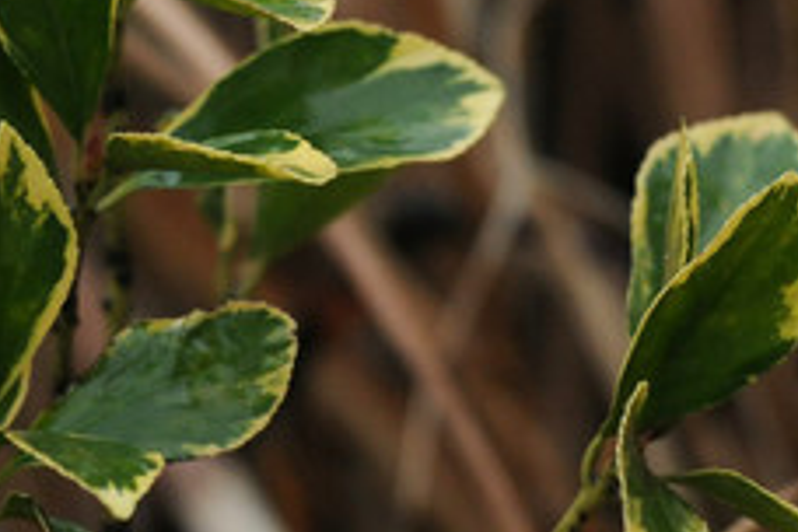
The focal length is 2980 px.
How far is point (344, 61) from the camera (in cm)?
44.2
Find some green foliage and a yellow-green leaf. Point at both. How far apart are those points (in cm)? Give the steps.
Green foliage: pixel (57, 64), depth ≈ 41.5 cm
Yellow-green leaf: pixel (351, 96), depth ≈ 44.1 cm
Difference across the image ≈ 4.1 cm
Depth difference = 44.1 − 41.5 = 2.6 cm
Straight-line distance = √(difference across the image² + depth difference²) = √(4.1² + 2.6²) = 4.9 cm
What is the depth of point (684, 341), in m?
0.42
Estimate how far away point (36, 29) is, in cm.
41.4
